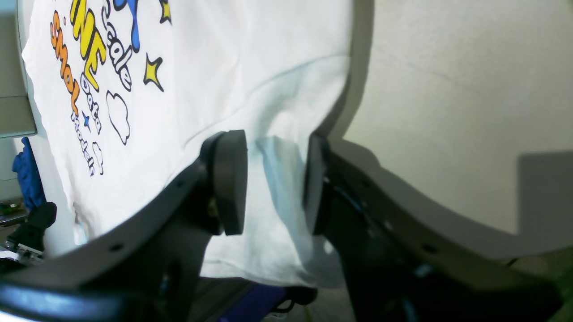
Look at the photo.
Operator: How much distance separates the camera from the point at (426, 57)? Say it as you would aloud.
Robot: Ninety millimetres
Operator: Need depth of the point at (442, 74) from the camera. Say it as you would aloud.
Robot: Eighty-eight millimetres
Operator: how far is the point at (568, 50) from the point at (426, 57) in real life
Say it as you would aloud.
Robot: Thirty-seven millimetres
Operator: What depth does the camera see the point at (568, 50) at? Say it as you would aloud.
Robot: Sixty-eight millimetres
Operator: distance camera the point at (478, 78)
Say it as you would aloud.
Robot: Eighty-two millimetres
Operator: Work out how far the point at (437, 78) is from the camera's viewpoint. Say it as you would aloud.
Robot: Eighty-nine millimetres
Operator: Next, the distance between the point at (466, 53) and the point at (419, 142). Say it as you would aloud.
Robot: Thirty-four millimetres
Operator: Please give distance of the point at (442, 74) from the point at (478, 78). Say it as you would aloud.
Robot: Eleven millimetres
